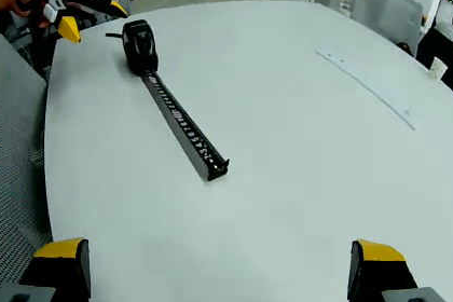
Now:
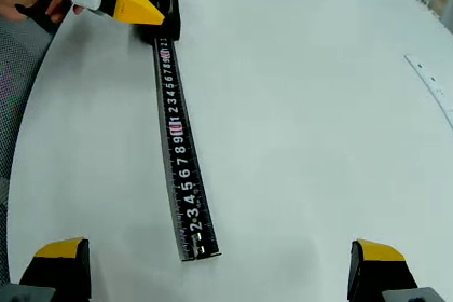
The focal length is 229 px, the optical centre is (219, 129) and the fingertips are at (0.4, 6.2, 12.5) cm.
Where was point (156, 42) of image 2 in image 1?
[144, 72]
